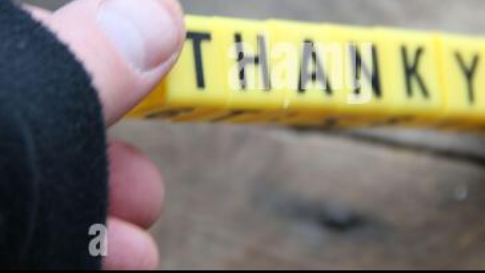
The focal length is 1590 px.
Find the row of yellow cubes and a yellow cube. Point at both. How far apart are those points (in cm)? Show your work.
Row of yellow cubes: at (365, 80), depth ≈ 27.2 cm
Yellow cube: at (305, 71), depth ≈ 26.6 cm
Offset in the image plane ≈ 1.0 cm
Depth offset = 27.2 − 26.6 = 0.6 cm
Distance = √(offset in the image plane² + depth offset²) = √(1.0² + 0.6²) = 1.2 cm
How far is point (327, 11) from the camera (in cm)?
32.7
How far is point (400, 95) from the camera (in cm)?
27.5
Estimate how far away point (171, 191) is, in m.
0.325
